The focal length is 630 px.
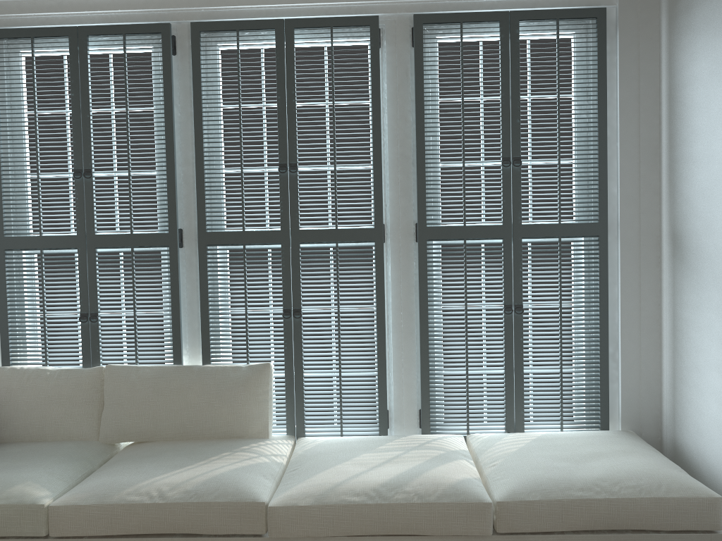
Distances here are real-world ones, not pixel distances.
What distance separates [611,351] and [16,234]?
288 cm

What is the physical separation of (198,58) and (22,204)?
1.07 metres

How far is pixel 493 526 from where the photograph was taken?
87.8 inches

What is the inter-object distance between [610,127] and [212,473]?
2284 millimetres

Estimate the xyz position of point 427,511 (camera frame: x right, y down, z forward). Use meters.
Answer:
(0.23, 0.83, 2.14)

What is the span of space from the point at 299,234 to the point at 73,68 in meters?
1.29

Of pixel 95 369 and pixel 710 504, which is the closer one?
pixel 710 504

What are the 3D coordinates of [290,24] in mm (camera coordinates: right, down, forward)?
(-320, -1122, 2848)

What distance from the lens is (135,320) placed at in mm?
2930

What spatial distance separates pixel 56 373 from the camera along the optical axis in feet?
9.47

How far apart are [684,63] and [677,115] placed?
0.21 m

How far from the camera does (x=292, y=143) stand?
287 centimetres

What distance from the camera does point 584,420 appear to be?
288cm

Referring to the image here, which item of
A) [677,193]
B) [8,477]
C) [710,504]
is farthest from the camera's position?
[677,193]

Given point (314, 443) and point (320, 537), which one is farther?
point (314, 443)

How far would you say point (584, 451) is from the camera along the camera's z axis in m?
2.51

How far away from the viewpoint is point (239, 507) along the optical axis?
2.18m

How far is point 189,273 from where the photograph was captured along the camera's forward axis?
2.97 m

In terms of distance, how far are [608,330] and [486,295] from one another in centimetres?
60

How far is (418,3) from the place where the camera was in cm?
286

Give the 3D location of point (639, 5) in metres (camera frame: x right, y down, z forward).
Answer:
(1.25, -1.20, 2.82)

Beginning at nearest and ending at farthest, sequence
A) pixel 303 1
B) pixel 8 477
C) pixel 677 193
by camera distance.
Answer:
pixel 8 477 → pixel 677 193 → pixel 303 1
